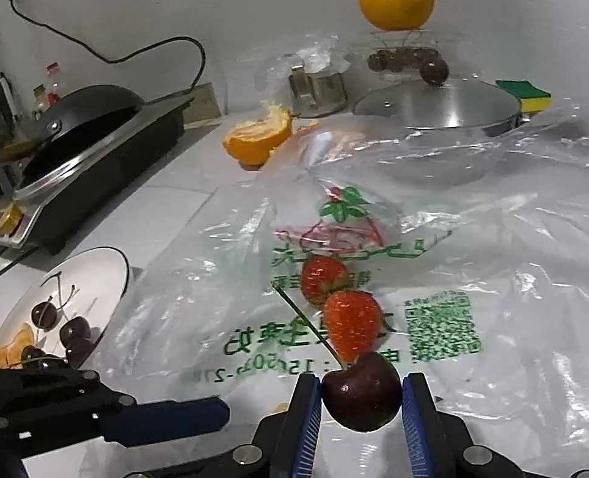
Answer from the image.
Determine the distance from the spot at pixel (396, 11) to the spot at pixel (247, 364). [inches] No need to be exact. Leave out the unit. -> 16
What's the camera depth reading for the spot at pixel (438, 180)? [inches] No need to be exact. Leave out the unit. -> 7
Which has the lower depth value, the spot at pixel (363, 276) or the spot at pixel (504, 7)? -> spot at pixel (363, 276)
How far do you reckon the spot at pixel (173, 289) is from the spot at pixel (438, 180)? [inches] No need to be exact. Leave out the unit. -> 7
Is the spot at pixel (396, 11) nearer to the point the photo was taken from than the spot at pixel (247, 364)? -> No
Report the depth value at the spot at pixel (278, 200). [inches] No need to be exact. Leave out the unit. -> 8
